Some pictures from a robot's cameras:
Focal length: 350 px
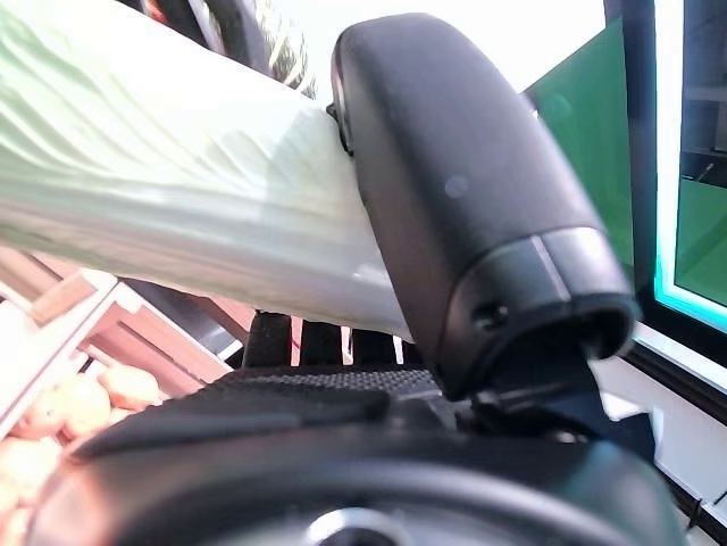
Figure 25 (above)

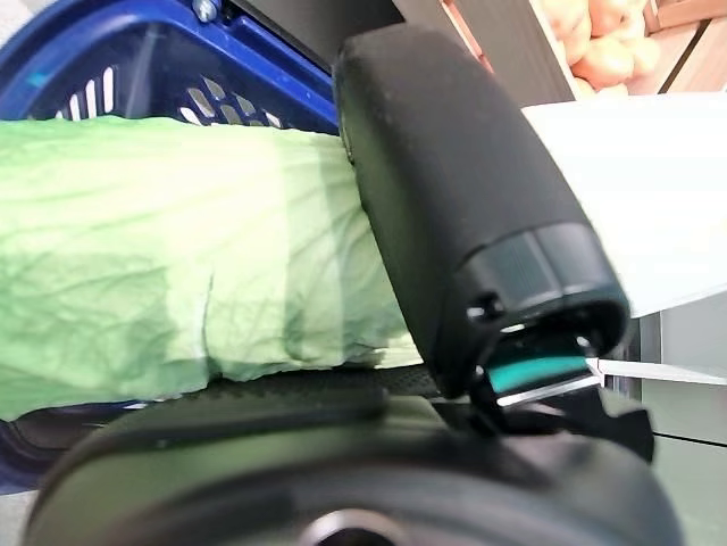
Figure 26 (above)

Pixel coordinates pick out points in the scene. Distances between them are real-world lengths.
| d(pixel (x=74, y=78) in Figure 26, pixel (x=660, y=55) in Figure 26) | 572 mm |
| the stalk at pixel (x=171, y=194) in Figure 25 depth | 85 mm |
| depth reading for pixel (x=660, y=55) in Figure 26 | 392 mm |
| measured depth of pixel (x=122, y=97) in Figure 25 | 85 mm |
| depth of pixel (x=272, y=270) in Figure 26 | 81 mm |
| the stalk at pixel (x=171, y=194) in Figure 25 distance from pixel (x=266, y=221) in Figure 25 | 25 mm |
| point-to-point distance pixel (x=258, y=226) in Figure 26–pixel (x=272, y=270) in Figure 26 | 11 mm |
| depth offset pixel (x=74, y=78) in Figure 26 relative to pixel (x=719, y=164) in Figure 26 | 110 mm |
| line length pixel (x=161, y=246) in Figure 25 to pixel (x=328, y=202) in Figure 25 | 45 mm |
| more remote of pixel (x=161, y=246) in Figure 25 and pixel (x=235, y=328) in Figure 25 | Pixel (x=235, y=328) in Figure 25 |
